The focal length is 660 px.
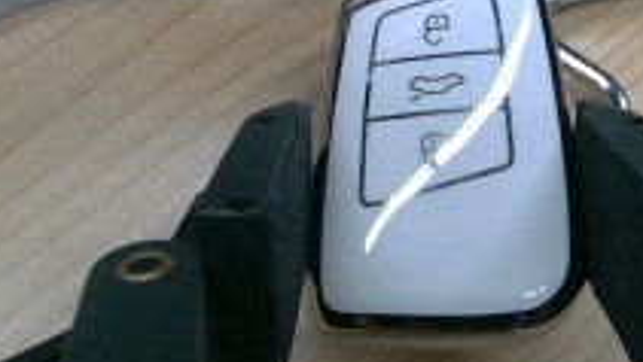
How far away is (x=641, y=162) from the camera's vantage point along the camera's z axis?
0.08 meters

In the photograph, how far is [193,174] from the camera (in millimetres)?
140

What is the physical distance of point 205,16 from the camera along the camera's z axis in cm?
15.6

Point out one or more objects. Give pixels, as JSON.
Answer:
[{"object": "white key", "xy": [446, 159]}]

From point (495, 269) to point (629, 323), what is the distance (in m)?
0.02

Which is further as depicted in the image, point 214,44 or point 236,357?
point 214,44

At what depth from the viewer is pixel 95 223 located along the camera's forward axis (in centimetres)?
13.8

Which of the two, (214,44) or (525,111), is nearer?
(525,111)

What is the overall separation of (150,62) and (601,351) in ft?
0.37

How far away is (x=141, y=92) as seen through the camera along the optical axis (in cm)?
14.9

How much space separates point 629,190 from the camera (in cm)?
7.9

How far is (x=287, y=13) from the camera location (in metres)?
0.15

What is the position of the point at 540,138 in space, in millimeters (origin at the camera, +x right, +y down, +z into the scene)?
(32, -6, 93)

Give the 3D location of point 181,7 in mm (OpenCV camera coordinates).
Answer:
(-33, -41, 157)

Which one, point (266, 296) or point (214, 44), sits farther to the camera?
point (214, 44)

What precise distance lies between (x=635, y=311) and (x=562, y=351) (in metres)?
0.04

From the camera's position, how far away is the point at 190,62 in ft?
0.49
